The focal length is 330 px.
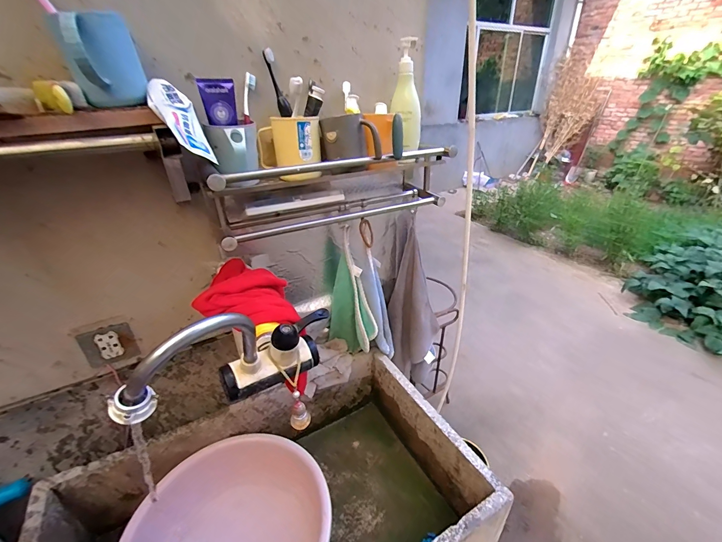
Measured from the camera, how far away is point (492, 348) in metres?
2.158

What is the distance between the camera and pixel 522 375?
2.016 m

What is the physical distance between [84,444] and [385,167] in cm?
85.3

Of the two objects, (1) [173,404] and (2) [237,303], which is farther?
(1) [173,404]

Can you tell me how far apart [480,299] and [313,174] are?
2.376 metres

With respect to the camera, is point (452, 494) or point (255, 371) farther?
point (452, 494)

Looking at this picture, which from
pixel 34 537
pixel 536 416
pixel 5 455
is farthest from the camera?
pixel 536 416

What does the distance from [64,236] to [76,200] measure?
0.091 m

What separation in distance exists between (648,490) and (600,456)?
19.5 centimetres

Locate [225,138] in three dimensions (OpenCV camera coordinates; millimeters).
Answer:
(-211, -207, 529)

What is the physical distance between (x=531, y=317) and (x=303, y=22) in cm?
260.1

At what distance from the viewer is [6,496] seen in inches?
25.29

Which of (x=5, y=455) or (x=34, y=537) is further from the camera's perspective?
(x=5, y=455)

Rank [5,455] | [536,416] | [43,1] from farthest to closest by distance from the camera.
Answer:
[536,416] > [5,455] > [43,1]

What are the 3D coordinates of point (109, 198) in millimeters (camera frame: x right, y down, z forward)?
(-408, -117, 554)

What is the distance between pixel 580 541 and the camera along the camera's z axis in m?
1.276

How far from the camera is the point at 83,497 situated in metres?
0.665

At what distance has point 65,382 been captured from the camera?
2.098 ft

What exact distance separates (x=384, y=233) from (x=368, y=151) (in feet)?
0.889

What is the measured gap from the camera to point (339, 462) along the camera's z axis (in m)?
0.868

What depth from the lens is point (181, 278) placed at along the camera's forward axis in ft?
2.231

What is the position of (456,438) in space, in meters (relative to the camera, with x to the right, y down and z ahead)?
(0.206, 0.357, 0.698)

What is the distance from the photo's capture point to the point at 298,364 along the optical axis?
54.0cm
